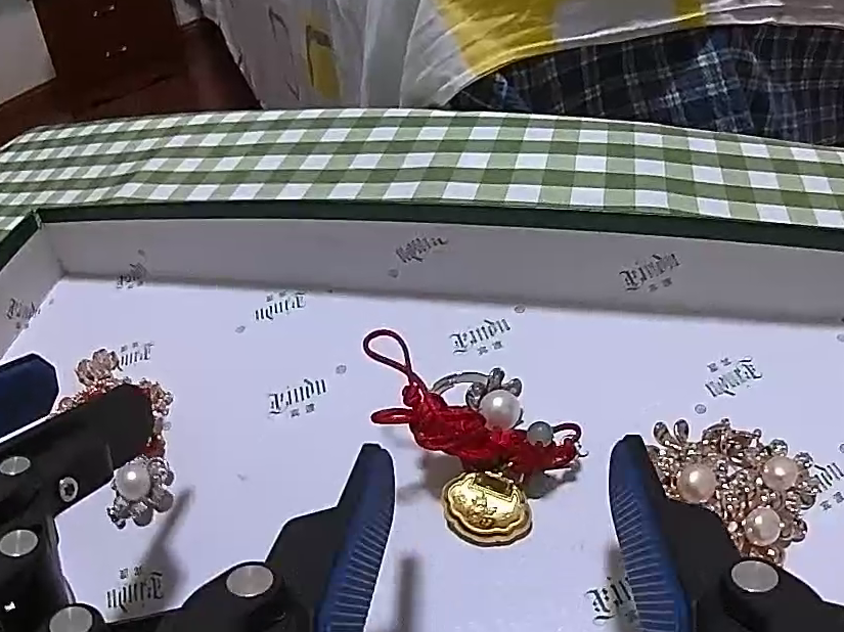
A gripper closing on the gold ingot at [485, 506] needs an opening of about two centimetres.
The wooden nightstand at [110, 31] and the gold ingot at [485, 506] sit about two hundred ten centimetres from each other.
